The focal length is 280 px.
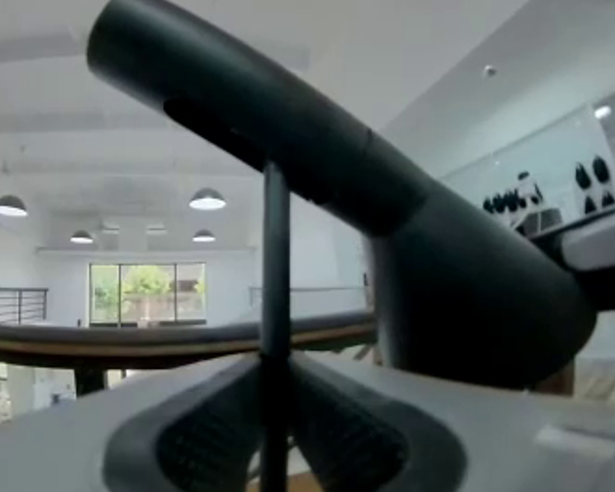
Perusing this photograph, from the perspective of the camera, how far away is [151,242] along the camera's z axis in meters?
6.261

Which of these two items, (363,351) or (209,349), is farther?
(363,351)

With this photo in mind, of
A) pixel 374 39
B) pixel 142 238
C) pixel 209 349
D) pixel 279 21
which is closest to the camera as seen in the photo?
pixel 209 349

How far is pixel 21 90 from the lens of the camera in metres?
2.309

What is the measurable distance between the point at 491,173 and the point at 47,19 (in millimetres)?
5513

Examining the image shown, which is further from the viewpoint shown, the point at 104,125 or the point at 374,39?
the point at 104,125

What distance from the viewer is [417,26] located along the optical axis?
63.35 inches

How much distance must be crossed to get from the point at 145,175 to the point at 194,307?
11.469ft

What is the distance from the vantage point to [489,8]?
1068mm

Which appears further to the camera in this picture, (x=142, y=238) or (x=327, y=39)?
(x=142, y=238)

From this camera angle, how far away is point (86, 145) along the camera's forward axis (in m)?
3.847

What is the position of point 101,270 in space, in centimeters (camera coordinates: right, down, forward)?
(-509.1, 71.9, 588.0)

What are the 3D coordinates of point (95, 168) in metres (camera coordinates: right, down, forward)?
(-4.110, -1.474, 4.387)

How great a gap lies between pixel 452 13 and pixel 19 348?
2349 mm

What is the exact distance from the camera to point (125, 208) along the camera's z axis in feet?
19.745

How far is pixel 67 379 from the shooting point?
5337 mm

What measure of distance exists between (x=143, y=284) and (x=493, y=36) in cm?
750.3

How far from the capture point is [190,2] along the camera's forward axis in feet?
6.723

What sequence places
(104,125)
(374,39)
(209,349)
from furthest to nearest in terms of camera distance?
(104,125) → (374,39) → (209,349)

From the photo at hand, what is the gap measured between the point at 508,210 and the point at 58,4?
5.516m

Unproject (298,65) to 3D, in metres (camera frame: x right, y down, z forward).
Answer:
(-0.066, -2.404, 3.311)

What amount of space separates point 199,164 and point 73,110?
256.9 cm

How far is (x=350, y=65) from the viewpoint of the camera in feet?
8.221
